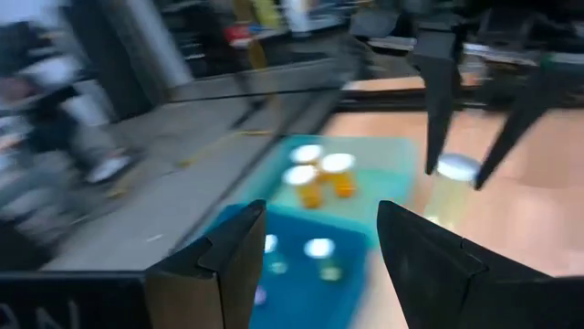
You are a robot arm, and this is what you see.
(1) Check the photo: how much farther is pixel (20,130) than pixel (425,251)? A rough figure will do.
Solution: Approximately 2.5m
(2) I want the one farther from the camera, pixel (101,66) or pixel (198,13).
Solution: Pixel (101,66)
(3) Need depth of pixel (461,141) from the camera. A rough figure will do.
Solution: Approximately 0.5m
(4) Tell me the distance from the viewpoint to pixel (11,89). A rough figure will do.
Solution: Approximately 2.5m
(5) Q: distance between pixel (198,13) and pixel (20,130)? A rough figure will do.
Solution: Approximately 1.9m
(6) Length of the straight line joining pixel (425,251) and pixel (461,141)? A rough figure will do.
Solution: Approximately 0.5m
